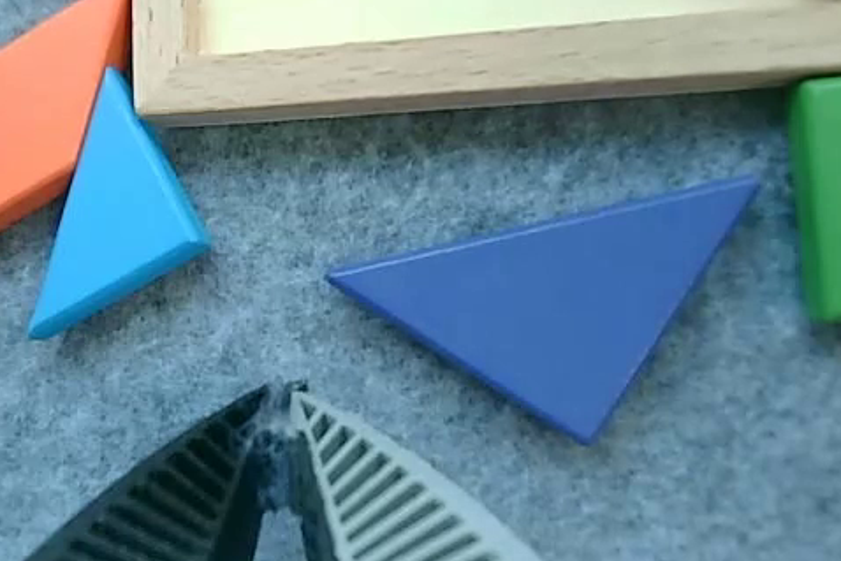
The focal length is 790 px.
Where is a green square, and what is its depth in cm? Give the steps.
Location: (836, 203)
Edge pixels: (833, 78), (833, 322)
Size in pixels = 322 - 78 = 244 px
True size ≈ 3.5 cm
Depth = focal length × true size / size in pixels = 790 × 3.5 / 244 = 11.3 cm
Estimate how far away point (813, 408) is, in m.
0.12
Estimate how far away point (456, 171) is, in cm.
13.2
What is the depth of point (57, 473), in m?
0.14
